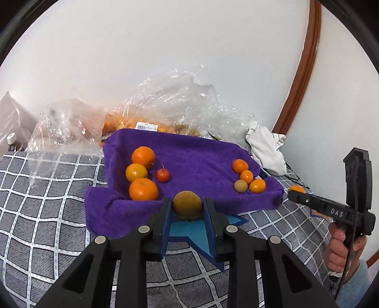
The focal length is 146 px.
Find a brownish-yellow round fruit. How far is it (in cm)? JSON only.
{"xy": [186, 204], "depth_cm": 11.4}
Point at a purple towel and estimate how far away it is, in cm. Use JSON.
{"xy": [196, 163], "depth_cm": 32.8}
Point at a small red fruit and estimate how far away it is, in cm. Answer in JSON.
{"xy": [163, 175], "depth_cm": 23.7}
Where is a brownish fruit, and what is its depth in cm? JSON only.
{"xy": [241, 185], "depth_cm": 27.4}
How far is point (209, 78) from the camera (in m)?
0.417
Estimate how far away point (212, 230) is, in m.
0.078
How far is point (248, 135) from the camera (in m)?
0.530
